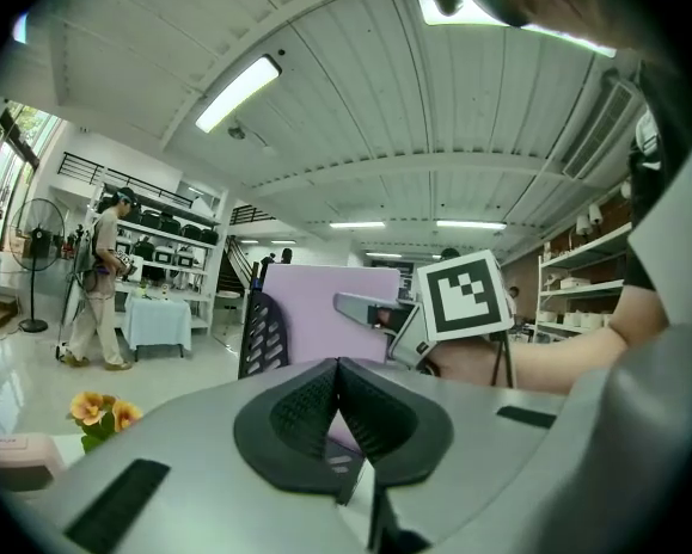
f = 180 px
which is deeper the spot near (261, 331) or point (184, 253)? point (184, 253)
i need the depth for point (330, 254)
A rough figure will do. about 491 cm
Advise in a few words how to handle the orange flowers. Gently, without crushing the petals.
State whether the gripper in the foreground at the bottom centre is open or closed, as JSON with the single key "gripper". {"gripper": "closed"}
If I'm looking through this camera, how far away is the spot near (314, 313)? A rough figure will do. about 25 cm
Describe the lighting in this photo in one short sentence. The room is brightly lit by long ceiling lights, with daylight coming in at the left.
